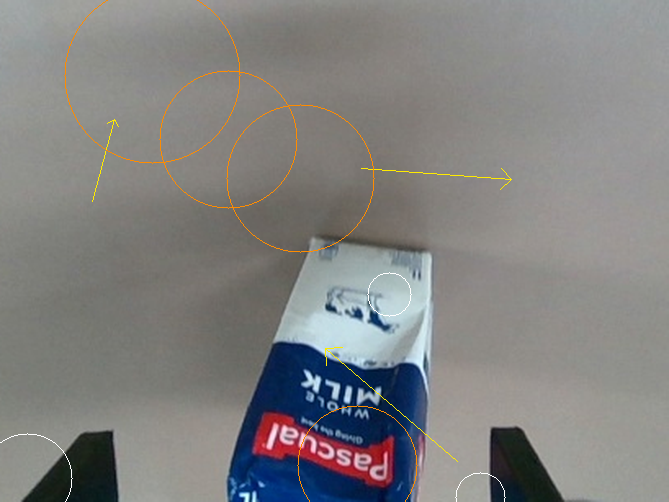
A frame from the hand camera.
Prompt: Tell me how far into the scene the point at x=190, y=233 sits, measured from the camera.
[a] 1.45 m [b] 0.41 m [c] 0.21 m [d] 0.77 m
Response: [b]

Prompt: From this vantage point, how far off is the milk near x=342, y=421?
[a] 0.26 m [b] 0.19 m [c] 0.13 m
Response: [a]

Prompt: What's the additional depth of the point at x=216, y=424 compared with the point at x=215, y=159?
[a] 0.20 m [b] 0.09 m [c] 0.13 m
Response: [b]

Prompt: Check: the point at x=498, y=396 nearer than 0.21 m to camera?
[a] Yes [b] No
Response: [b]

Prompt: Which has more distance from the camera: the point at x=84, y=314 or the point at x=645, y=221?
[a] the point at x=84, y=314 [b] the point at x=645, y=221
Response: [a]

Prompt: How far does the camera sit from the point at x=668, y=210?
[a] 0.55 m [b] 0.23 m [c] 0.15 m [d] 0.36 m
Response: [d]

